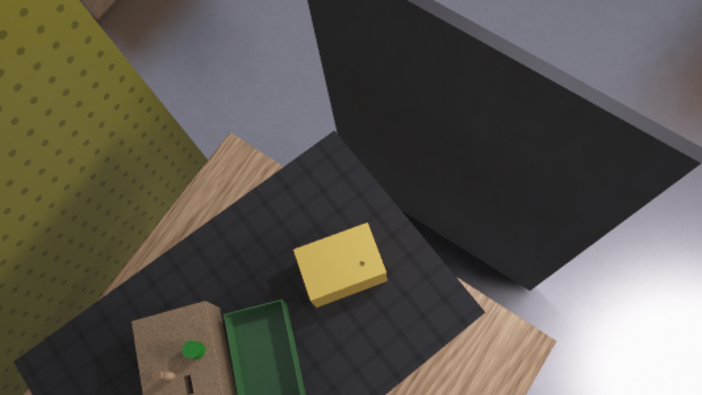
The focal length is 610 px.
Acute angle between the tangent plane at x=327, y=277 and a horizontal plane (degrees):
0
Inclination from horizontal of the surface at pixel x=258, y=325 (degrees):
0
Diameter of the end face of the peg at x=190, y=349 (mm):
24
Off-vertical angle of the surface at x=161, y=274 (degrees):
90
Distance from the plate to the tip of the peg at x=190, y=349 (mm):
26
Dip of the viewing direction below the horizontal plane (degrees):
72
